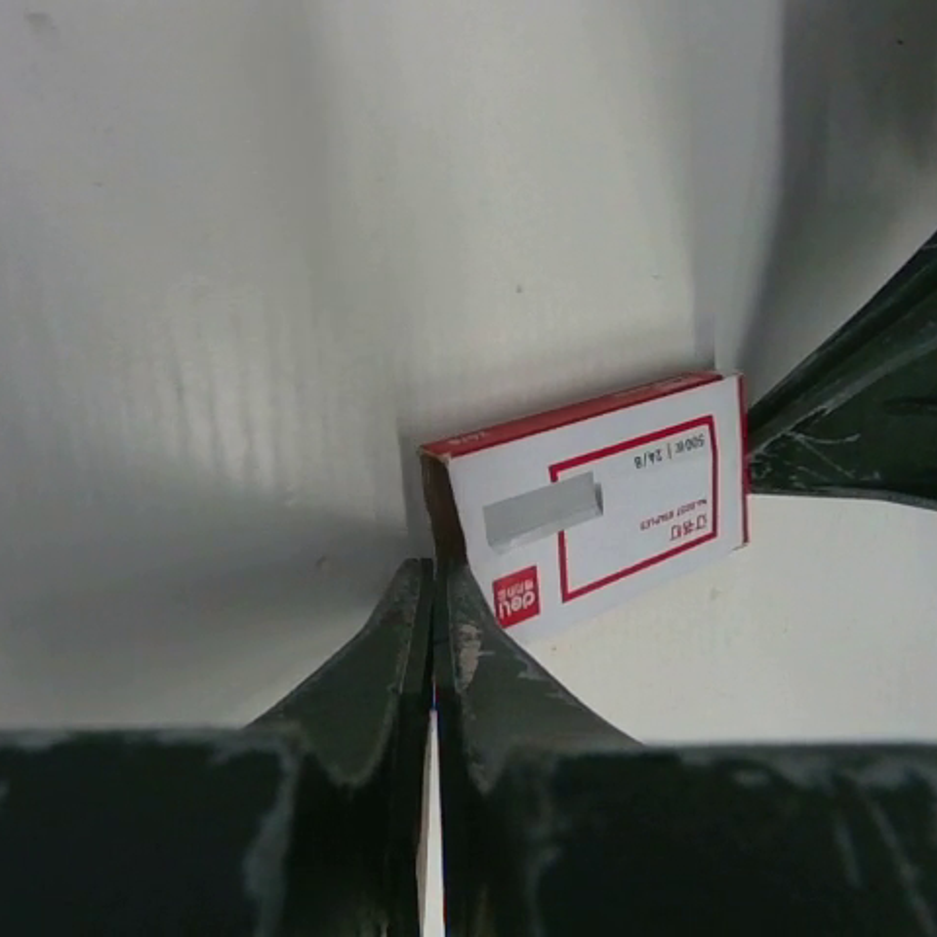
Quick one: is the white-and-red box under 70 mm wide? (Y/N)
Y

